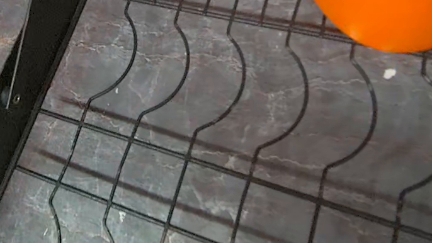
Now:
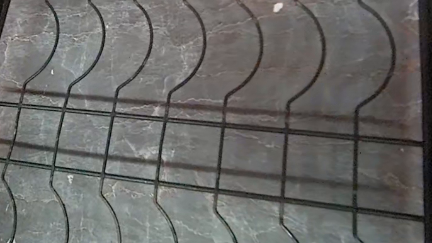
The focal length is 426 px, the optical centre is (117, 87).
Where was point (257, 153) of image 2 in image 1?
[347, 238]
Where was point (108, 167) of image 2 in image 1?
[172, 214]
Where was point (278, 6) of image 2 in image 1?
[390, 73]
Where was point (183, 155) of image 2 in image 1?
[257, 219]
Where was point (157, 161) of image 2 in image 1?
[230, 222]
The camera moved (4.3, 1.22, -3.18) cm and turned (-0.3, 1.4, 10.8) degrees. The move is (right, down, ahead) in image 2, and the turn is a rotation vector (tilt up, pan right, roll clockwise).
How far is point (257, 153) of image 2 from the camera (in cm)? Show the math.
In image 1: (347, 238)
Lens distortion: small, but non-square pixels can throw off triangulation
Estimated depth ≈ 25.0 cm
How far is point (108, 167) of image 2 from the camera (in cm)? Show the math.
In image 1: (172, 214)
Lens distortion: small, but non-square pixels can throw off triangulation
Estimated depth ≈ 28.4 cm
